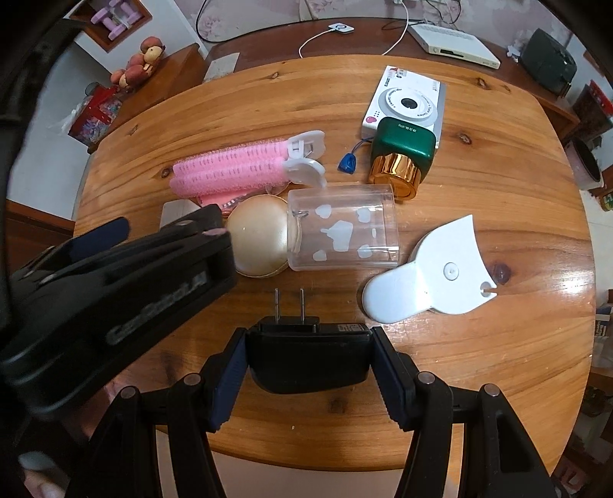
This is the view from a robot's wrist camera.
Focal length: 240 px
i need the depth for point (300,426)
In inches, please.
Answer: 5 inches
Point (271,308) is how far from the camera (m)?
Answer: 0.15 meters
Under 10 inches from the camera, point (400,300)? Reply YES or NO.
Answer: YES
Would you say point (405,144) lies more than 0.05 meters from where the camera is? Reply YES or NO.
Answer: YES
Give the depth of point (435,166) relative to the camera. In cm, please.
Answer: 14 centimeters
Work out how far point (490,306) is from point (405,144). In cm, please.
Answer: 12 centimeters
